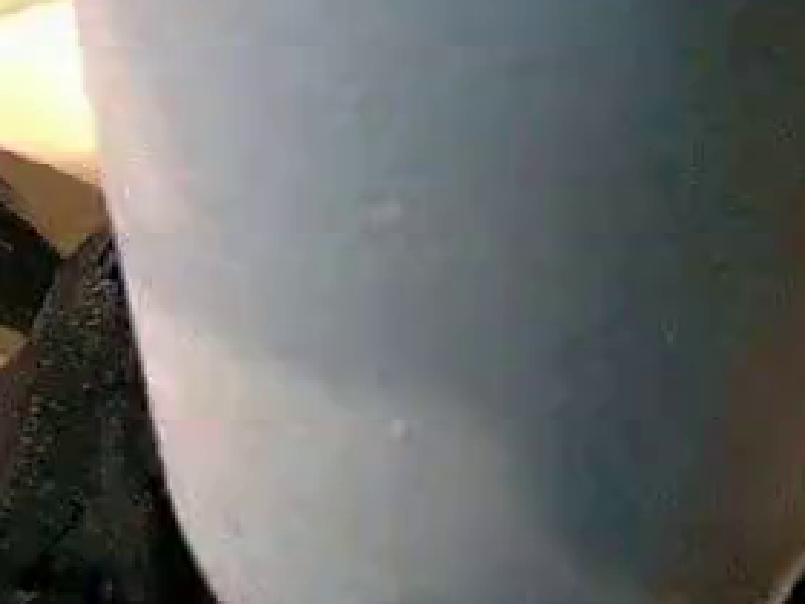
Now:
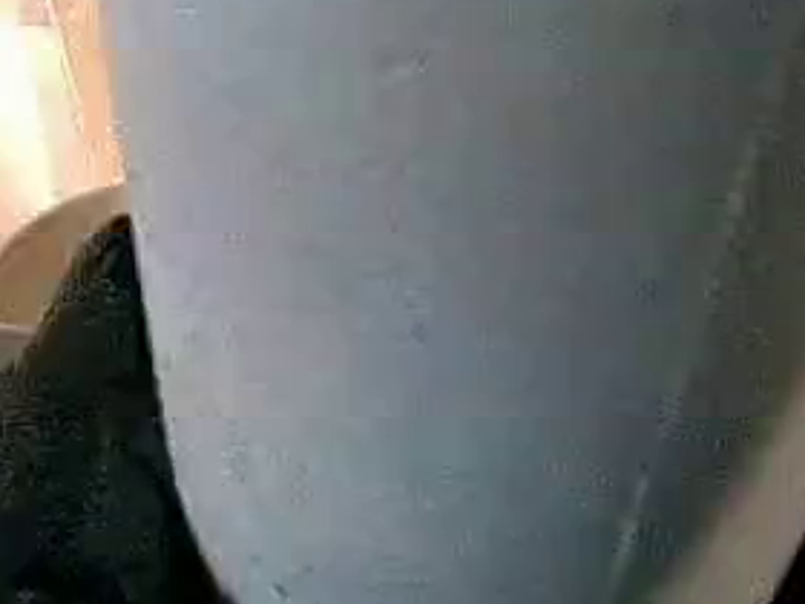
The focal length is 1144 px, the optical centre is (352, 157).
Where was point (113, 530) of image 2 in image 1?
on the gripper
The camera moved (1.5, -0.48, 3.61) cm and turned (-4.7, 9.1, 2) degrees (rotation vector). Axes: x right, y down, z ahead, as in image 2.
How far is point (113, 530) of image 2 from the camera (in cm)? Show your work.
Match in image 1: it moves with the camera, so can't triangulate
Depth: about 6.8 cm
